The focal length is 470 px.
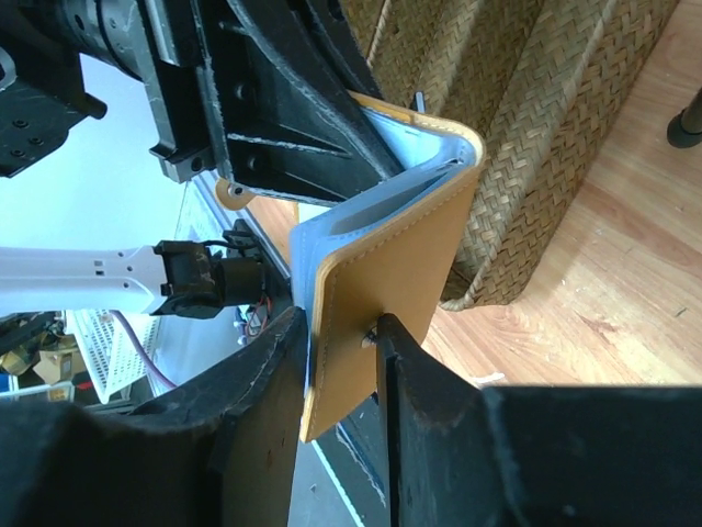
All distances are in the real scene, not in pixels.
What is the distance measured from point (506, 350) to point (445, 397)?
293 mm

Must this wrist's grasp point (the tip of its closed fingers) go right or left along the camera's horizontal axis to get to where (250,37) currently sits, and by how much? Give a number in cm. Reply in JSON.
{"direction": "left", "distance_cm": 3.1}

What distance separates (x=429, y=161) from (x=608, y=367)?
218mm

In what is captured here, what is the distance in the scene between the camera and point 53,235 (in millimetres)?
772

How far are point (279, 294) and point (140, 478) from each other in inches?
21.78

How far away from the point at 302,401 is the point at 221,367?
51 mm

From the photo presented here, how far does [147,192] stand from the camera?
81.2 cm

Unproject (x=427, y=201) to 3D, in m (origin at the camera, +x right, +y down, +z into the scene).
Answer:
(0.022, -0.018, 0.136)

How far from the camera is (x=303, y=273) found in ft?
0.432

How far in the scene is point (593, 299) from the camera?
29.7cm

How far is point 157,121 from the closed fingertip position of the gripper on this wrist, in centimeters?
10.3

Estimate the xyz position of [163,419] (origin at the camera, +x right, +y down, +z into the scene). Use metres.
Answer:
(-0.027, 0.023, 0.068)

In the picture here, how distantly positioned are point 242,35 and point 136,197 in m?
0.725

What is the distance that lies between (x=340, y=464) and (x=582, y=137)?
40.9cm

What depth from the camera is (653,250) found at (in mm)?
269

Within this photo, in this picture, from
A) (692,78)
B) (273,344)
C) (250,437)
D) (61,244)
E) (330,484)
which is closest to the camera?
(250,437)

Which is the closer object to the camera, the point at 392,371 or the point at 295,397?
the point at 392,371

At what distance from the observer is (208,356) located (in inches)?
30.70

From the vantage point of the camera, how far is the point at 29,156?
0.800 ft

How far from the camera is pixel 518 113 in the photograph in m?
0.330

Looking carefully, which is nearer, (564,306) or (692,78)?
(692,78)

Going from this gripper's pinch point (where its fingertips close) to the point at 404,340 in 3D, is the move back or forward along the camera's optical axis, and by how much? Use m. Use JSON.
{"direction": "back", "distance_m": 0.036}

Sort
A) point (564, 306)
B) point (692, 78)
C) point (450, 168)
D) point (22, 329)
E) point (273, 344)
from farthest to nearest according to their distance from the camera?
point (22, 329)
point (564, 306)
point (692, 78)
point (450, 168)
point (273, 344)

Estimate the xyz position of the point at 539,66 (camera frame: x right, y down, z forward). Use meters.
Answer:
(0.129, -0.134, 0.317)

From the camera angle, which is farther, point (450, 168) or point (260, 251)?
point (260, 251)

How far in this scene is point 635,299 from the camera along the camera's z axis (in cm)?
27.8

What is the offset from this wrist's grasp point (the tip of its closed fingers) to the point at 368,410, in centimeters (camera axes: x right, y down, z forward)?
(2.1, 13.1, 32.7)
